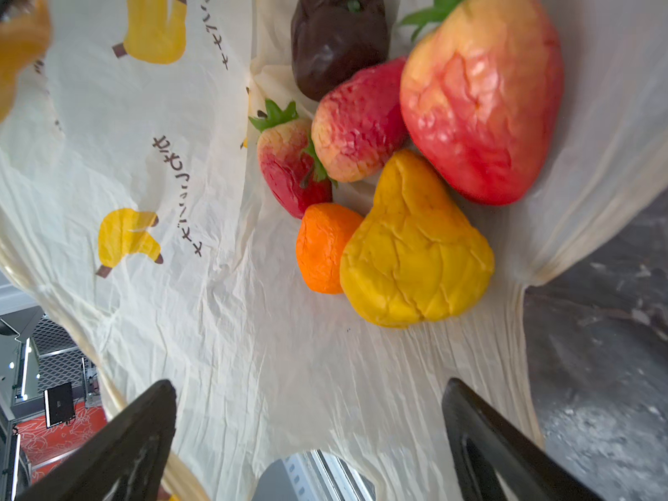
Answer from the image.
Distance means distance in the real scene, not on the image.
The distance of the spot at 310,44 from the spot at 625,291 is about 7 inches.
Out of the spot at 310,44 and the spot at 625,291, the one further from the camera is the spot at 310,44.
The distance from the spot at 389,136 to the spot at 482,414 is 5 inches.
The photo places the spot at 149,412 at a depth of 3 inches.
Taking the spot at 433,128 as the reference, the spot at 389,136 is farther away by 1 inch.
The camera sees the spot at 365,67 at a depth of 6 inches.
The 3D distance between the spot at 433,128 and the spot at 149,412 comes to 6 inches.
